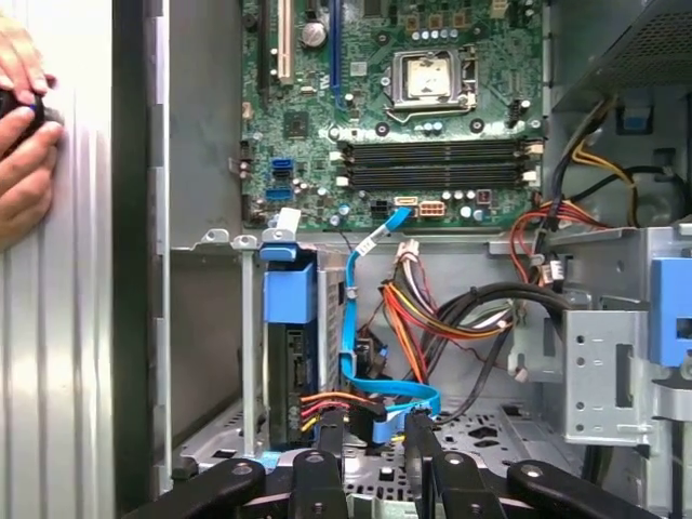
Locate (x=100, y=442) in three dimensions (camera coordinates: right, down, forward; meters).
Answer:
(-0.241, 0.175, 0.415)

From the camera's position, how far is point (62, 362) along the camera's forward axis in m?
0.420

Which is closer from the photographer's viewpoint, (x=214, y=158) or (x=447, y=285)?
(x=214, y=158)

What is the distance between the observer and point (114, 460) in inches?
8.56

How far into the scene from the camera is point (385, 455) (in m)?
0.260

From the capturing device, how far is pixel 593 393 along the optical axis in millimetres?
196

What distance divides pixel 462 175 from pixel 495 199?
33 millimetres

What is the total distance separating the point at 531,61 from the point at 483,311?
205 millimetres

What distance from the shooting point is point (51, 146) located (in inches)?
16.05

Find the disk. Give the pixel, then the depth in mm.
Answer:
[289, 350], 226 mm

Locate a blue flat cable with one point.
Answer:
[373, 385]

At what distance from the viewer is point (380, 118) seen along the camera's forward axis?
0.357 meters

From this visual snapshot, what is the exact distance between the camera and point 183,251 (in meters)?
0.235

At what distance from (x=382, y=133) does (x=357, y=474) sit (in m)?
0.256

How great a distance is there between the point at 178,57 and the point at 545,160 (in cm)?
28.5

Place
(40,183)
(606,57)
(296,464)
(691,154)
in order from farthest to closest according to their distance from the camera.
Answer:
(40,183)
(691,154)
(606,57)
(296,464)

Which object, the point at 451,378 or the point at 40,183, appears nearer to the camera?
the point at 451,378

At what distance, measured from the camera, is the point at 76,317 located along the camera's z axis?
0.417 m

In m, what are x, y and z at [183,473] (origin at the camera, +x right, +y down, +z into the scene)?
(-0.083, 0.107, 0.217)
